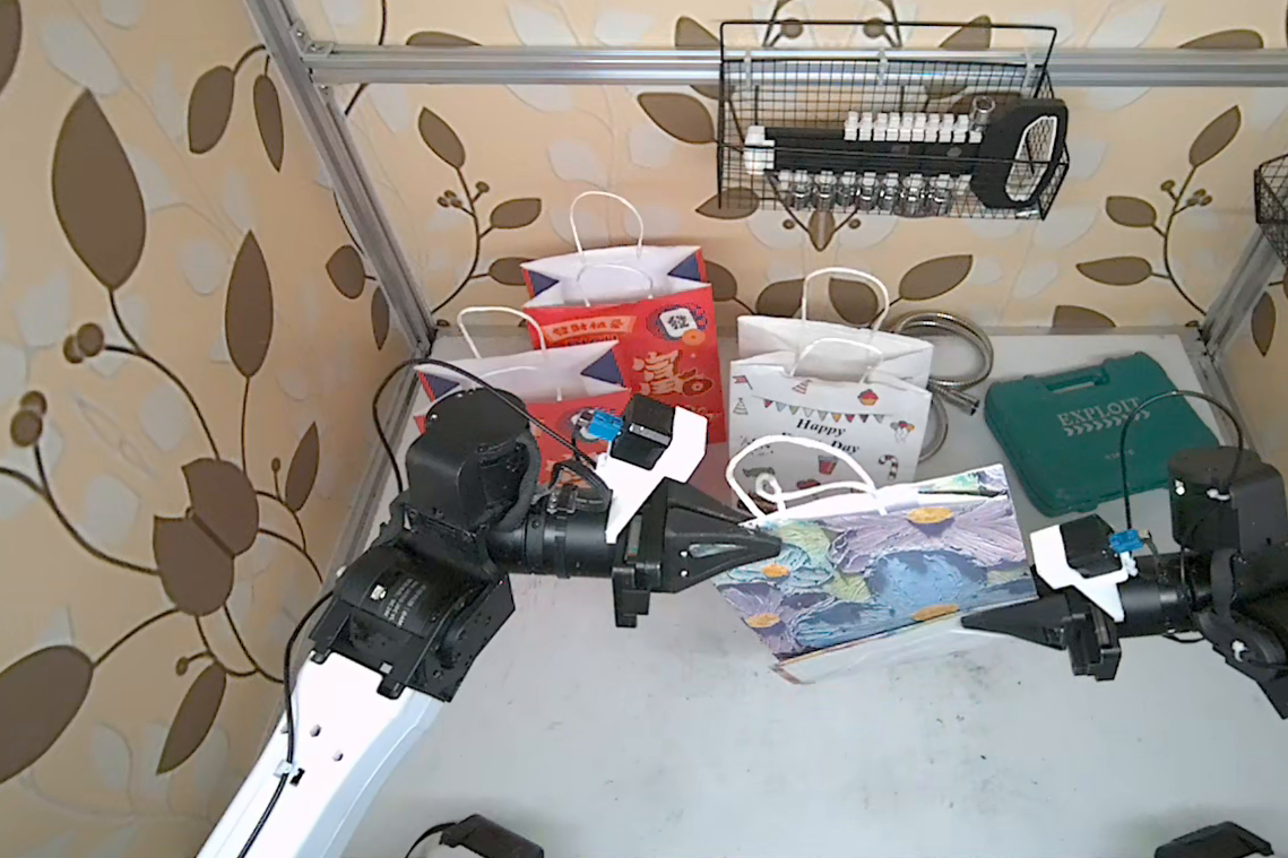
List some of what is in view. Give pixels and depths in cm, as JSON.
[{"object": "black socket set holder", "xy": [899, 162], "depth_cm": 86.3}]
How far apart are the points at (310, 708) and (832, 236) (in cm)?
86.9
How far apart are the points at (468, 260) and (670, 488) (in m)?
0.788
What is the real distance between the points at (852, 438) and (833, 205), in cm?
25.4
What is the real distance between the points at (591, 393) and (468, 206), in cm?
42.2
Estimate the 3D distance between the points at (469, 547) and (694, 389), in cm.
56.1
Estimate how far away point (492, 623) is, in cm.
48.2
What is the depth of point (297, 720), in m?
0.427
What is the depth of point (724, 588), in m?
0.582
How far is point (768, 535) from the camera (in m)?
0.532
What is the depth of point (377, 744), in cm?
42.3
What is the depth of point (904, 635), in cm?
62.2
